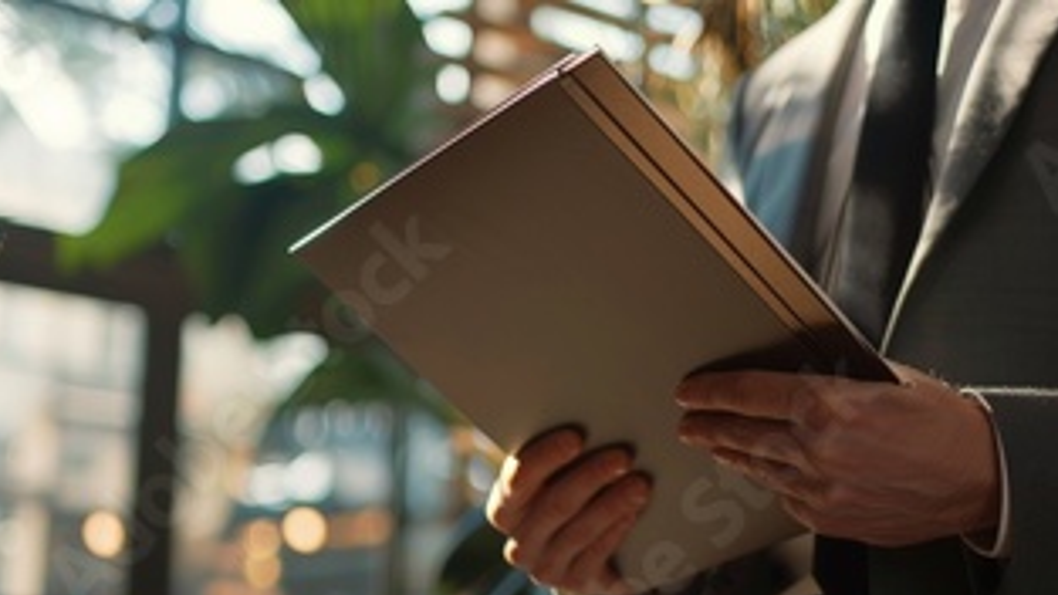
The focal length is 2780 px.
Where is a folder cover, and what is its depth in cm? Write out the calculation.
Pixel: (586, 295)
Opposite edges: (410, 167), (796, 525)
Size in pixels = √((796 − 410)² + (525 − 167)²) = 526 px
Actual size ≈ 27.0 cm
Distance from the camera = focal length × actual size / size in pixels = 2780 × 27.0 / 526 = 142.7 cm
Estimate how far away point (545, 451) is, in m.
1.58
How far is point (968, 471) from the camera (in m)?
1.40
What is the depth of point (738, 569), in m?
1.68
